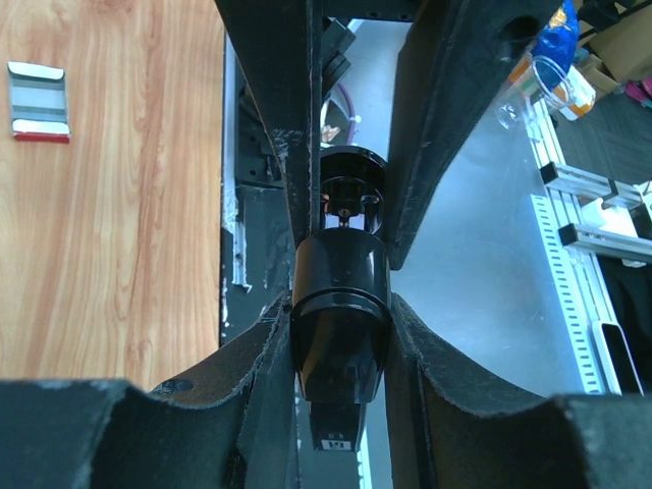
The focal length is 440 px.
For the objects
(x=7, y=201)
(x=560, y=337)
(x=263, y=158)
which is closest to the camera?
(x=7, y=201)

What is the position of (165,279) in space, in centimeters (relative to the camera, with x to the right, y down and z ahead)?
(-13.2, 2.9, 37.0)

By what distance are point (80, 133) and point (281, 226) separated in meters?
0.190

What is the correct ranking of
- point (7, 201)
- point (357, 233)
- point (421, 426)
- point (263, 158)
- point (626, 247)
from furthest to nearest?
point (626, 247)
point (263, 158)
point (7, 201)
point (357, 233)
point (421, 426)

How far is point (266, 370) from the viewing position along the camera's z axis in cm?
8.4

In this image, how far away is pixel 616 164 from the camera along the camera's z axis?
273.3 cm

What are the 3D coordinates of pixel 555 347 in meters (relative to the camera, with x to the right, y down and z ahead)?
(0.301, 0.135, 0.560)

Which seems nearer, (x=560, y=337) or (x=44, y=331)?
(x=44, y=331)

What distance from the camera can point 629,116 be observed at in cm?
314.1

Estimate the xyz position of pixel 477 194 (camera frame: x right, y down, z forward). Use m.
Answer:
(0.211, -0.070, 0.604)

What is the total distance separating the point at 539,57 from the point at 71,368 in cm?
71.2

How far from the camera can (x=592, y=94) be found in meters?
2.663

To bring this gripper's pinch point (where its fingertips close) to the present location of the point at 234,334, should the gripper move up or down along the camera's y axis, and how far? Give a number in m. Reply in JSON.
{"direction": "down", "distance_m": 0.058}

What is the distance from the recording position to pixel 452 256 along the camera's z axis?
534 millimetres

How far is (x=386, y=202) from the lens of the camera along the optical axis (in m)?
0.134

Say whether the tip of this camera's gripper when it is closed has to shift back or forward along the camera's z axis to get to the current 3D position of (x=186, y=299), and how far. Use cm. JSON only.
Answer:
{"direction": "forward", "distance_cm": 22.3}

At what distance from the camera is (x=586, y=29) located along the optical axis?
2.273 m

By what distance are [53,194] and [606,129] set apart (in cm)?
336.3

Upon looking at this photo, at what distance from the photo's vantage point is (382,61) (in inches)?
24.34

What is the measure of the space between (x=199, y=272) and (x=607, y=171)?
2945 millimetres

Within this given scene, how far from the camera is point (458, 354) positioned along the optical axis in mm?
90

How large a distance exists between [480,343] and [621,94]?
12.114 feet

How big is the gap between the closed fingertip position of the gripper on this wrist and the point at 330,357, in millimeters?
59

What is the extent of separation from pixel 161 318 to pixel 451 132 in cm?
31.2

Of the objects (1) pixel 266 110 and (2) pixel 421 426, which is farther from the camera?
(1) pixel 266 110

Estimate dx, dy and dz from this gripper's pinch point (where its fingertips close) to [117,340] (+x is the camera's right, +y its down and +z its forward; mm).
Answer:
(-162, 54, 187)
